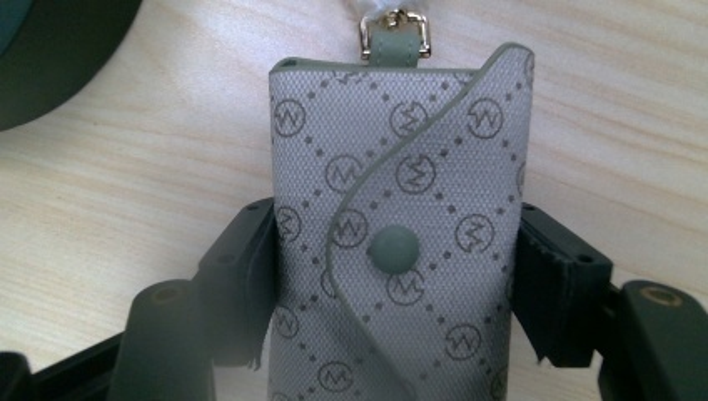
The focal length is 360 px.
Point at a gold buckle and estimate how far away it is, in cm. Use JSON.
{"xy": [399, 17], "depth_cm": 8.3}
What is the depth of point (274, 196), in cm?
8.1
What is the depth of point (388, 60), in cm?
8.1
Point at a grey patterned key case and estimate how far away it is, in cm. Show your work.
Position in the image: (399, 141)
Endpoints: (277, 222), (517, 223)
Apparent span = √((517 - 277)² + (223 - 222)²) = 240 px
Actual span ≈ 5.2 cm
Distance = focal length · actual span / apparent span = 360 · 5.2 / 240 = 7.8 cm
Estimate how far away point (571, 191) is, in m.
0.12
